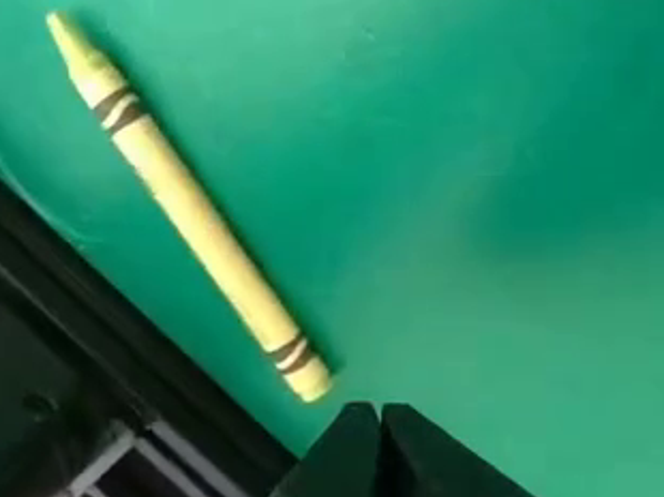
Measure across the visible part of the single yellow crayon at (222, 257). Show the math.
Actual span ~ 10.8 cm
Edges: (52, 14), (321, 398)
Span in pixels = sqrt((321 - 52)**2 + (398 - 14)**2) = 469 px
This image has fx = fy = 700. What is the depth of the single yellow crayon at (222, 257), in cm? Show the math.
Distance = focal length * actual span / span in pixels = 700 * 10.8 / 469 = 16.1 cm
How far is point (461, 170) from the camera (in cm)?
13.0
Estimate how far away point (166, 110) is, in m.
0.154
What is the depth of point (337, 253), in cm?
15.6
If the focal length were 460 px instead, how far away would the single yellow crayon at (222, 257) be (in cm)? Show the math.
Distance = focal length * actual span / span in pixels = 460 * 10.8 / 469 = 10.6 cm
